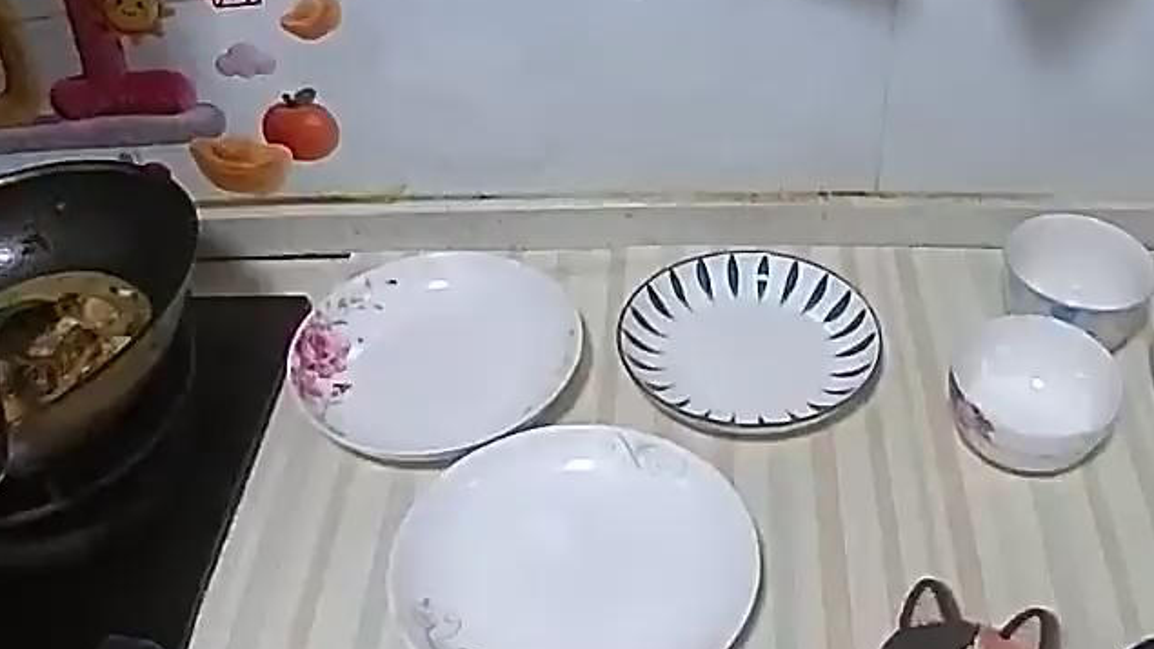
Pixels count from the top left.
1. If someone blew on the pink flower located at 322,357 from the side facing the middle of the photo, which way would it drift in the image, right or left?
left
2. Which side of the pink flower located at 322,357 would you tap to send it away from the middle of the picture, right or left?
right
